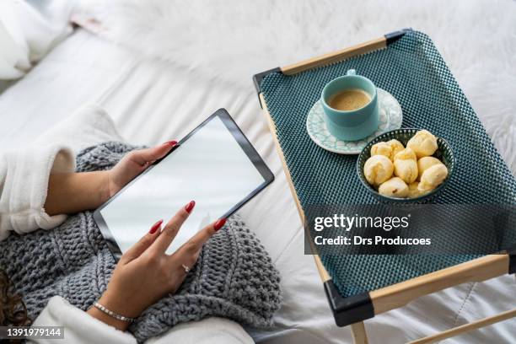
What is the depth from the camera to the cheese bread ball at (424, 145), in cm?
73.2
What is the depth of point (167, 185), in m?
0.865
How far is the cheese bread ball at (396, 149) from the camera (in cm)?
75.3
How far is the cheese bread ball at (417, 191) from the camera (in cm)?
72.2
